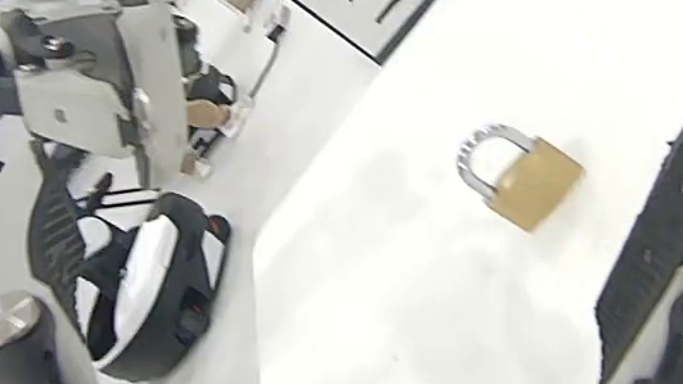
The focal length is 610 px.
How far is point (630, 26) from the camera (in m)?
0.337
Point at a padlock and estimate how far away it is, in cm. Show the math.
Pixel: (533, 186)
Edges: (488, 204), (538, 139)
Size in pixels = √((538 − 488)² + (204 − 139)²) = 82 px
Physical size ≈ 4.2 cm
Distance from the camera = focal length × physical size ÷ size in pixels = 610 × 4.2 ÷ 82 = 31.2 cm
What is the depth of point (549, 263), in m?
0.302
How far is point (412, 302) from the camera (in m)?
0.379
